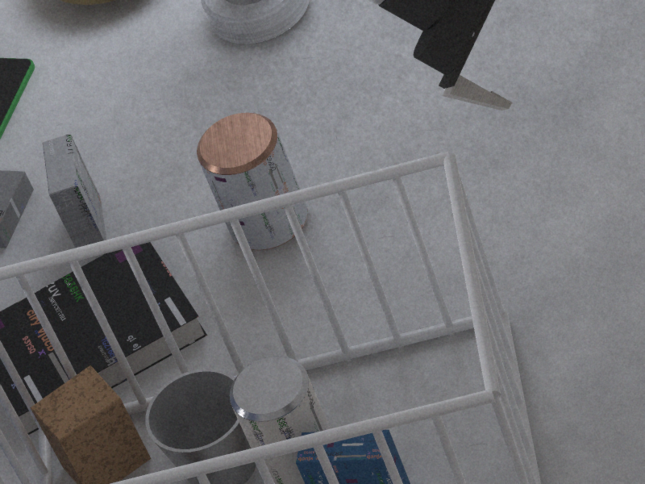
> Compute the depth of the box near (90,430) in camera coordinates. [m]
2.29 metres
> I want to know how far the can near (276,410) is from the camera. [m]
2.19 metres
> How far is the book near (86,330) from me, looking through this camera? [m]
2.43 metres
> If I drew a straight line from the box near (90,430) to the book near (86,330), how long would it be? [m]
0.16 metres
> Give the depth of the spot at (143,402) relative to the camera. [m]
2.38 metres
> Depth of the spot at (399,22) from the viewer? [m]
2.63 metres
> Estimate the camera's range to the spot at (505,316). [m]
2.34 metres
> What's the depth to the spot at (160,143)? [m]
2.61 metres
